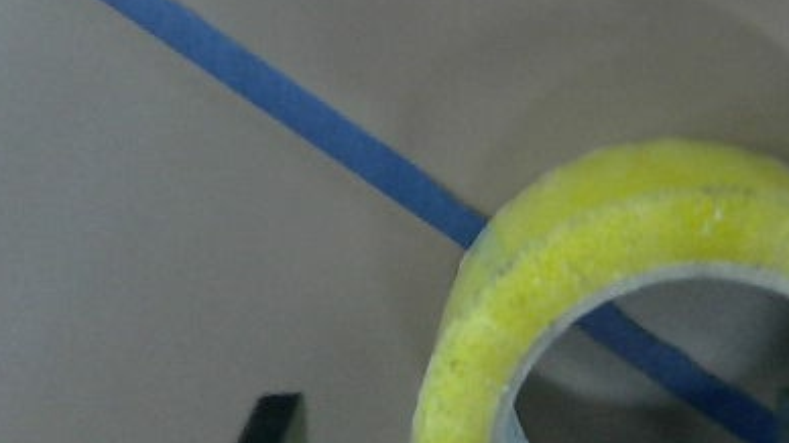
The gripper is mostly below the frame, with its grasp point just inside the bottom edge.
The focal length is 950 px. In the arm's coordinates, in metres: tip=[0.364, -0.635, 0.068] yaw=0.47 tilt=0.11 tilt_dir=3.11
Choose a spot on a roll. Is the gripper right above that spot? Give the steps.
Roll: at (627, 210)
Going straight down, the gripper lands at: (539, 382)
Error right in the picture: about 0.017 m
Error up in the picture: about 0.033 m
Picture right, in the arm's axes = (cos(yaw), sin(yaw)) = (cos(0.47), sin(0.47)) = (0.892, 0.453)
Picture up, in the arm's axes = (-sin(yaw), cos(yaw)) = (-0.453, 0.892)
Move = error right * picture right + error up * picture up = 0.017 * (0.892, 0.453) + 0.033 * (-0.453, 0.892) = (0.000, 0.037) m
Goal = tip + move = (0.364, -0.635) + (0.000, 0.037) = (0.364, -0.598) m
Length of the move = sqrt(0.000^2 + 0.037^2) = 0.037 m
Lined up (within 0.02 m)? 0.037 >= 0.02, so no
